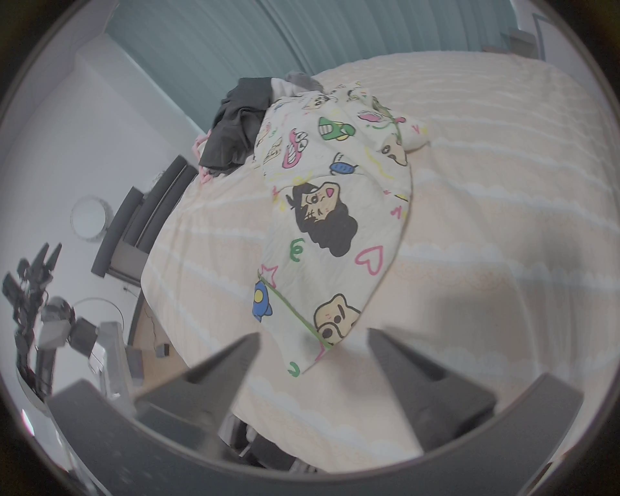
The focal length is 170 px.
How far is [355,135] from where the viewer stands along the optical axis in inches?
6.25

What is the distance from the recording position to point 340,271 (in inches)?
5.11

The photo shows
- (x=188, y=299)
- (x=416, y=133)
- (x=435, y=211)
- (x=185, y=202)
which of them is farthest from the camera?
(x=185, y=202)

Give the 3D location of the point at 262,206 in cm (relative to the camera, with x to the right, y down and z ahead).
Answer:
(-7.4, -6.4, 25.0)

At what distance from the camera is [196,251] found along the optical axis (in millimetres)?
296

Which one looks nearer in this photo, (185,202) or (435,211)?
(435,211)

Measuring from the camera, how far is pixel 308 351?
123 mm

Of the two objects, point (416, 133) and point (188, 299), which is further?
point (188, 299)

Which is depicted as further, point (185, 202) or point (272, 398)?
point (185, 202)

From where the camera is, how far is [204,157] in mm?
363

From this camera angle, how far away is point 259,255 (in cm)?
20.1

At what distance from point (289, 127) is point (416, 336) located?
0.25 metres

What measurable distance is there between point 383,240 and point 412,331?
71 millimetres

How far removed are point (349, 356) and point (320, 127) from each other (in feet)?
0.72

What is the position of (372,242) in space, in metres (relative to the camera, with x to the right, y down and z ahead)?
(0.049, -0.004, 0.126)

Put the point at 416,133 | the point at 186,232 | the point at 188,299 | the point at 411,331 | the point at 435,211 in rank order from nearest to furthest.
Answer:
the point at 411,331
the point at 435,211
the point at 416,133
the point at 188,299
the point at 186,232

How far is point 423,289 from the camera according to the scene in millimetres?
106

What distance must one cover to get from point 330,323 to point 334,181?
11.4 cm

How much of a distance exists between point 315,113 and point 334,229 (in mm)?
154

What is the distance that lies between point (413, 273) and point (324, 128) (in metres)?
0.17

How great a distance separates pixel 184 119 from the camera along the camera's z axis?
56.45 inches

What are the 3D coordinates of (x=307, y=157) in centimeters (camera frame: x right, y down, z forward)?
(-0.2, -8.7, 14.8)

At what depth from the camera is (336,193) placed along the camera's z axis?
0.13 meters
